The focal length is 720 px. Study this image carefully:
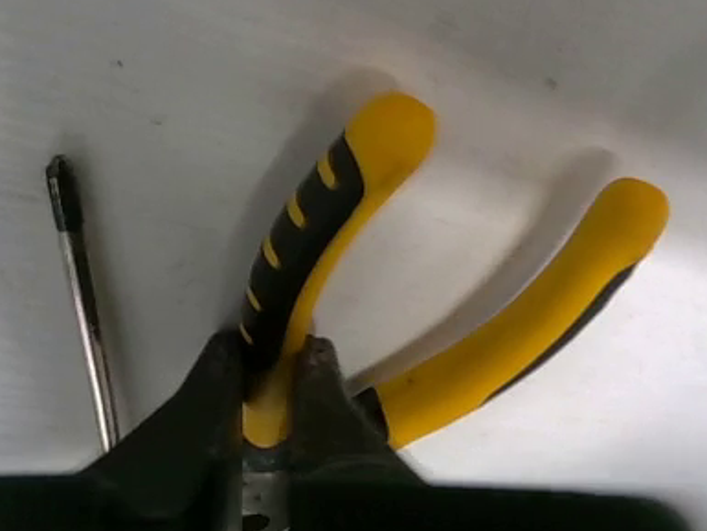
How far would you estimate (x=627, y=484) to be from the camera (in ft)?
0.83

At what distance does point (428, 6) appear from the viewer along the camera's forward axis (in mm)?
108

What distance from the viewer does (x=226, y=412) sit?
10.1cm

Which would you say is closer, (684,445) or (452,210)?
(452,210)

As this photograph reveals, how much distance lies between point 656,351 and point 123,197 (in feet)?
0.48

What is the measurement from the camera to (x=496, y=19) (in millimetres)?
113

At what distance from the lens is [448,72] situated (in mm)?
117

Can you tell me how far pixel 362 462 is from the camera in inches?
3.27

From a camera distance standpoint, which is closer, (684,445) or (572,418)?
(572,418)

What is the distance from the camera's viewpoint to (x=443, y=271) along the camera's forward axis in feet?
0.49

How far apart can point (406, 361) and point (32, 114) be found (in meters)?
0.10

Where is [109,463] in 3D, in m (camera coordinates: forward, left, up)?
(0.081, 0.028, -0.023)

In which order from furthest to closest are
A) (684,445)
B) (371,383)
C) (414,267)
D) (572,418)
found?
(684,445), (572,418), (371,383), (414,267)

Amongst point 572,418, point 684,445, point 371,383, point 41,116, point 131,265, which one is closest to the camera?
point 41,116

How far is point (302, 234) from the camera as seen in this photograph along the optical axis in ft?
0.39

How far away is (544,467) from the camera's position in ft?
0.75

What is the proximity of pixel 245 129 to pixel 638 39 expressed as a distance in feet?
0.22

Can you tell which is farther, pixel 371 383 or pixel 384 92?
pixel 371 383

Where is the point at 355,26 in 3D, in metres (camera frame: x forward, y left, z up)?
(0.107, 0.000, 0.035)

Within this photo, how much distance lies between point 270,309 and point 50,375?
0.163 feet

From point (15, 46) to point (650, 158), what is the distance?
0.12m

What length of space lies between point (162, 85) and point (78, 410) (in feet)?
0.26

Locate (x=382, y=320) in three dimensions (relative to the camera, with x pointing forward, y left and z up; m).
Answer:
(0.156, -0.006, -0.012)
